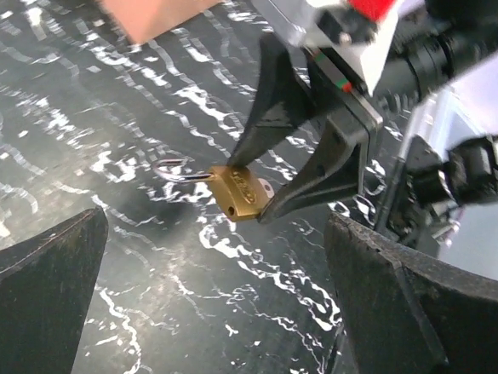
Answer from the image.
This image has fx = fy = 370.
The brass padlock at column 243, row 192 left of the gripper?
No.

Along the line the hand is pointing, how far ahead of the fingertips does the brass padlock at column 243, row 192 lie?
8.9 centimetres.

